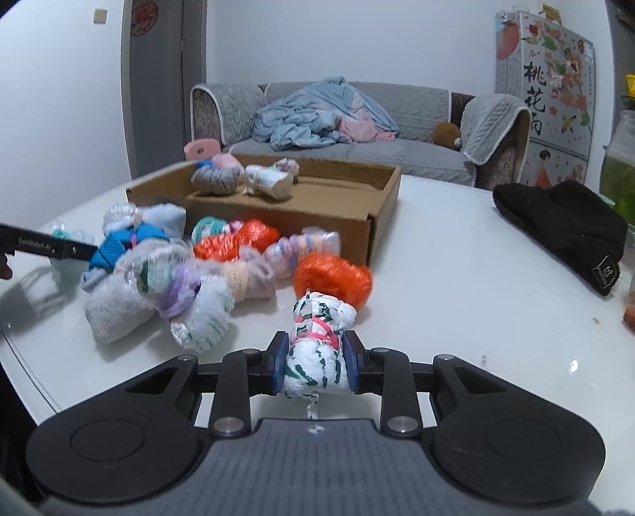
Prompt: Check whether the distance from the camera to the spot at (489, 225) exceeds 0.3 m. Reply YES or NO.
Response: YES

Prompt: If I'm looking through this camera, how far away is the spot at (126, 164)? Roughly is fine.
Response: The spot at (126, 164) is at a depth of 1.3 m.

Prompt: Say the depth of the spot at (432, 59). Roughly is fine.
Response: Seen from the camera, the spot at (432, 59) lies at a depth of 1.4 m.

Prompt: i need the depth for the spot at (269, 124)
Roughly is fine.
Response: The spot at (269, 124) lies at roughly 1.4 m from the camera.

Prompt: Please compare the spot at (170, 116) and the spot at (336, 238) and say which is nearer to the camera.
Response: In this photo, of the spot at (170, 116) and the spot at (336, 238), the one closer to the camera is the spot at (336, 238).

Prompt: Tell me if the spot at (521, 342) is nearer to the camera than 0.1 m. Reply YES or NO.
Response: NO

